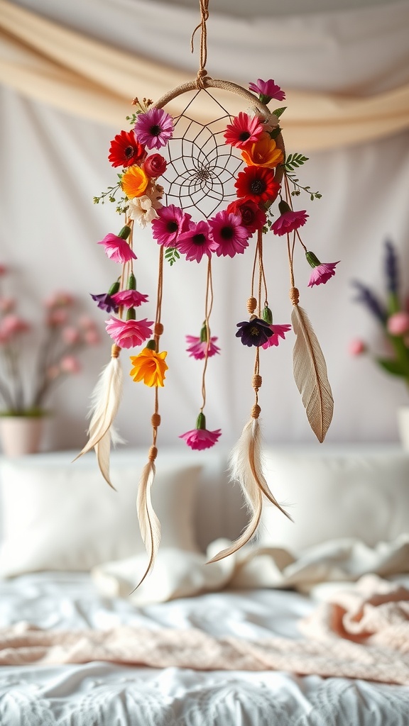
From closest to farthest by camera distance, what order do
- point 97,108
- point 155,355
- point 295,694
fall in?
point 155,355, point 295,694, point 97,108

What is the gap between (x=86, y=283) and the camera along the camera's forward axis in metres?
2.79

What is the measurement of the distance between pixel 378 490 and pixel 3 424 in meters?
1.30

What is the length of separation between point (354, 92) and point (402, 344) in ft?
3.10

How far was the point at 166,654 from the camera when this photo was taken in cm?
164

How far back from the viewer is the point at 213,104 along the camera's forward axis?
2477mm

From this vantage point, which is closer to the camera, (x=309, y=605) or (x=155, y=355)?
(x=155, y=355)

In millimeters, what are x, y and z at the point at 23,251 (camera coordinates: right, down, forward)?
(-681, -421, 2773)

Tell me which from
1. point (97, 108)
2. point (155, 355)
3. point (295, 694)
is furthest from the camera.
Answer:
point (97, 108)

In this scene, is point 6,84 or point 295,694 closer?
point 295,694

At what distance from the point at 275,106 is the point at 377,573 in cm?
154

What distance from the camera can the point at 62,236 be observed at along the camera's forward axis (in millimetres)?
2760

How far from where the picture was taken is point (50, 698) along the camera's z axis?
143 centimetres

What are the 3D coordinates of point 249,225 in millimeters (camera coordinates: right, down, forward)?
(63, -191, 1021)

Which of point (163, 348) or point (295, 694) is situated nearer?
point (295, 694)

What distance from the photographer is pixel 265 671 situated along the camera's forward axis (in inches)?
63.1

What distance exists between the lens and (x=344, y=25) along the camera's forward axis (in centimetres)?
266

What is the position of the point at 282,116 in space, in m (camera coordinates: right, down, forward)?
(0.28, -0.87, 2.60)

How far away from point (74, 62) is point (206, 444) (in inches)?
75.0

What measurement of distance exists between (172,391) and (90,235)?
2.16ft

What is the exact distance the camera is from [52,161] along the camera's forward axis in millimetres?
2734

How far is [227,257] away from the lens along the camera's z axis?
268 centimetres

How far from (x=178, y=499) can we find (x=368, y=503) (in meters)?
0.62
